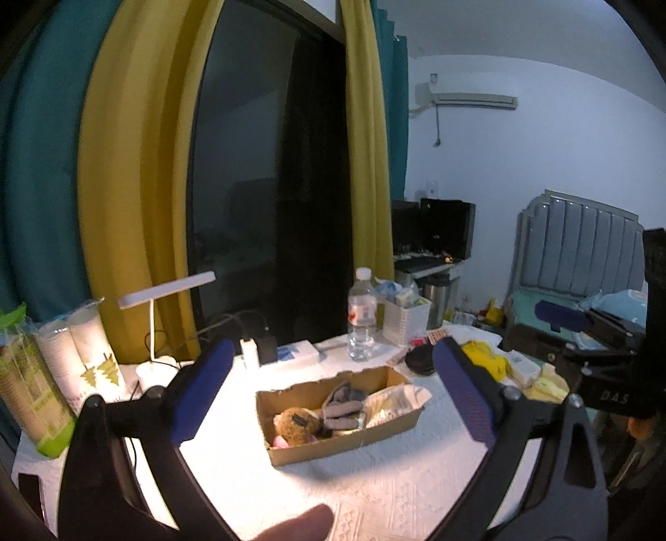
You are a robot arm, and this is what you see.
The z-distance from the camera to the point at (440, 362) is 10.1 centimeters.
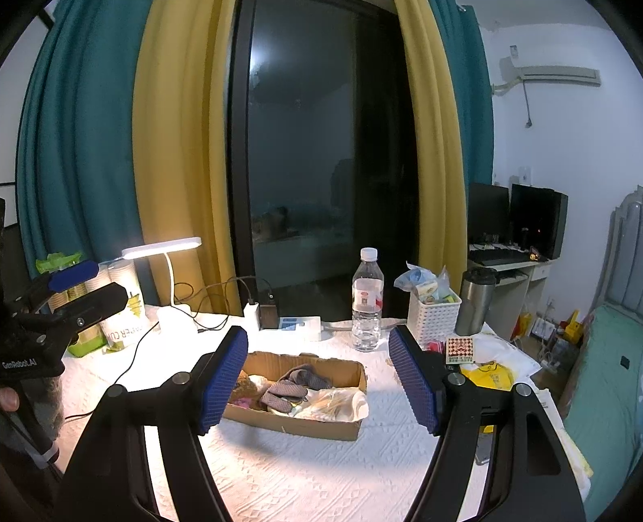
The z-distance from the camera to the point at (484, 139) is 120.1 centimeters.
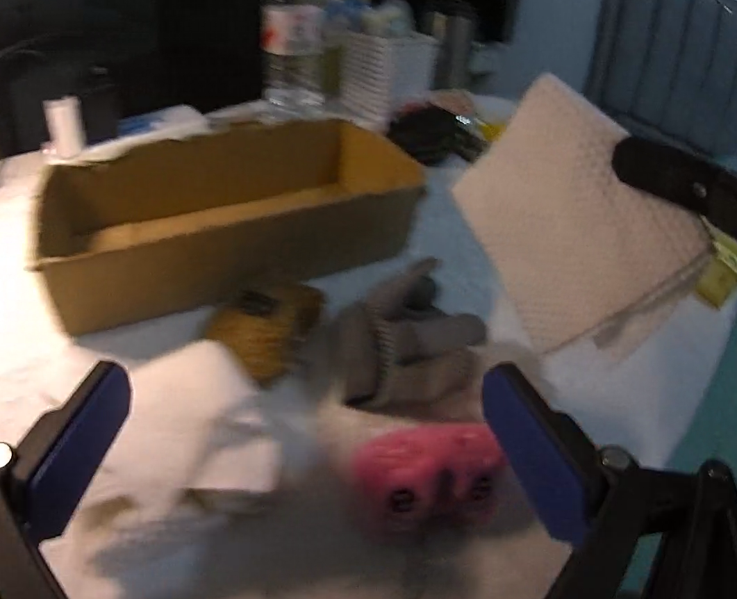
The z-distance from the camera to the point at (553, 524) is 7.9 centimeters.
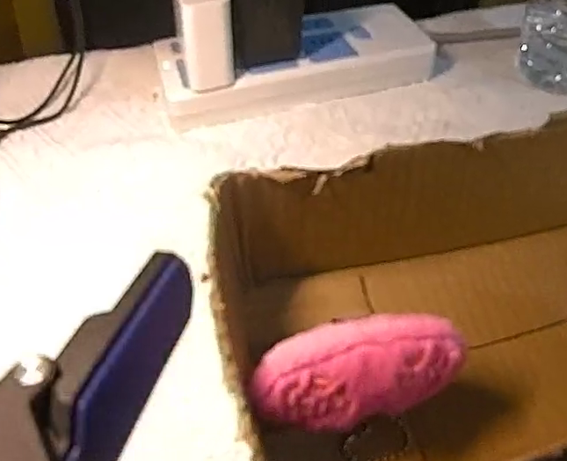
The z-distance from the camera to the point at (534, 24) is 33.6 centimeters.
